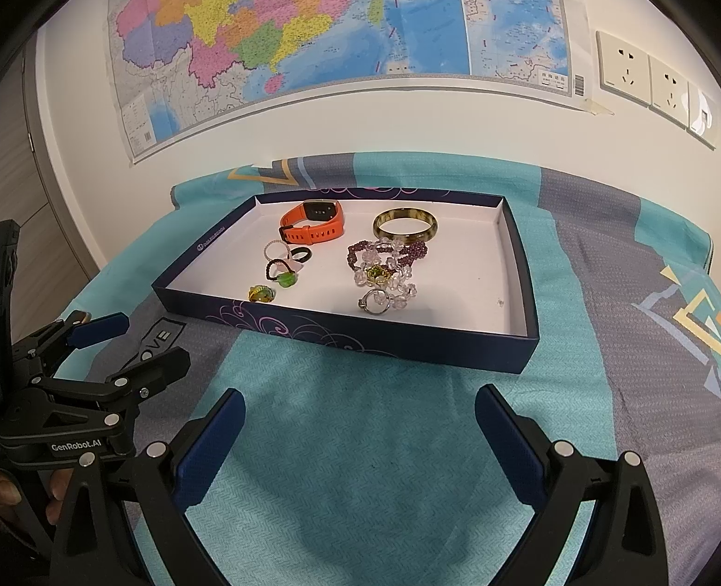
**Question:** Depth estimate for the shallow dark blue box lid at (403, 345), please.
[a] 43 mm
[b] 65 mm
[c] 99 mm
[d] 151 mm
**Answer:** d

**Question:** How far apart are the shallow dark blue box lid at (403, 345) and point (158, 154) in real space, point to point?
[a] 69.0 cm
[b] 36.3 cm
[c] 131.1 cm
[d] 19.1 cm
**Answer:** a

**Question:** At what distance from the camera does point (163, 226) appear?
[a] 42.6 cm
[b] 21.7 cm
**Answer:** a

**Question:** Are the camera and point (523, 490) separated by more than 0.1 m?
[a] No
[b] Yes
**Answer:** a

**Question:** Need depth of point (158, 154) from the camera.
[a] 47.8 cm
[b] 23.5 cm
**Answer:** a

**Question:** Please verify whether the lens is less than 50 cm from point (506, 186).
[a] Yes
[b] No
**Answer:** a

